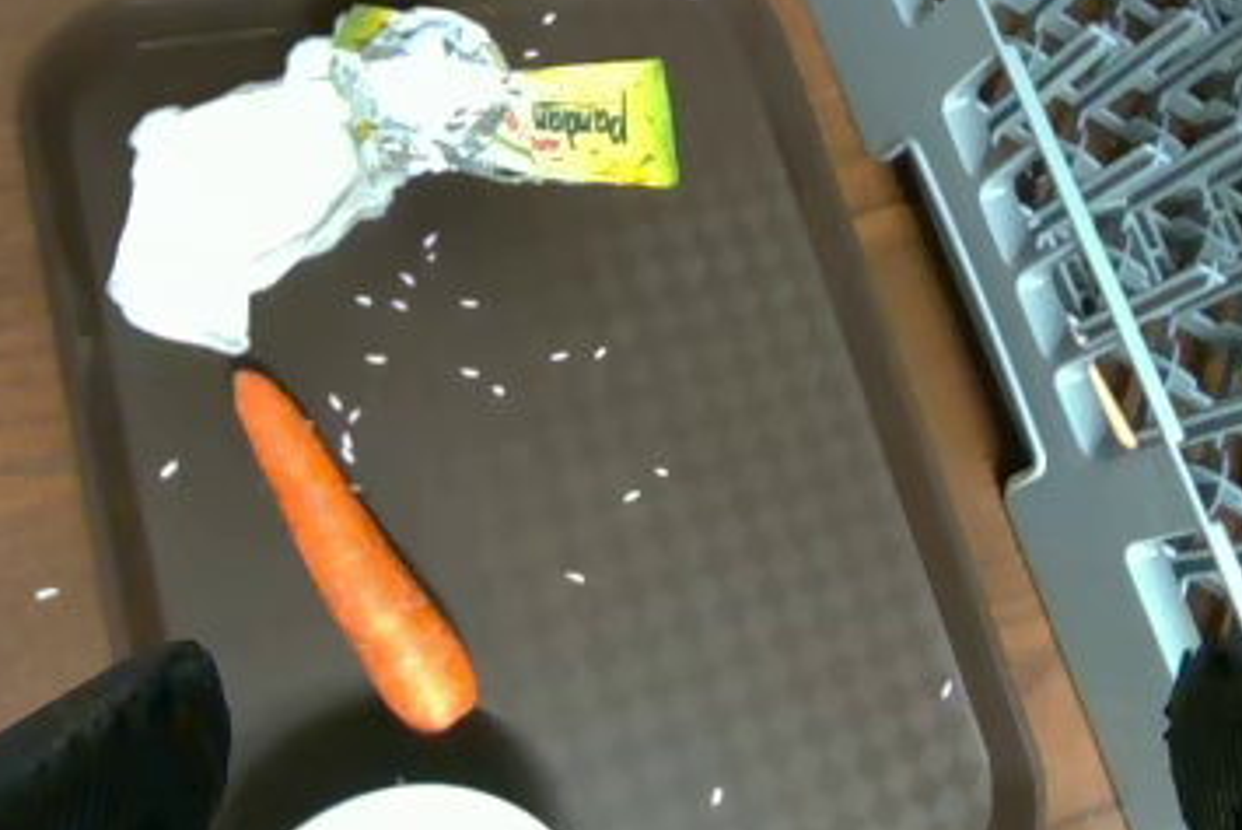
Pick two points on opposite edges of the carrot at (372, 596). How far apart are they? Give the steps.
Real size ~ 13.1 cm
Opposite edges: (234, 389), (454, 718)
Size in the image = sqrt((454 - 234)**2 + (718 - 389)**2) = 396 px
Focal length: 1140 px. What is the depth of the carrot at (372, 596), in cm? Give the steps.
Depth = focal length * real size / size in the image = 1140 * 13.1 / 396 = 37.7 cm
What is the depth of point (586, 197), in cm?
46.1
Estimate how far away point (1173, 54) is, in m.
0.514
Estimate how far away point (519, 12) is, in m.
0.479
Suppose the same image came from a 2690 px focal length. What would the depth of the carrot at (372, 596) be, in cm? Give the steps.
Depth = focal length * real size / size in the image = 2690 * 13.1 / 396 = 89.0 cm
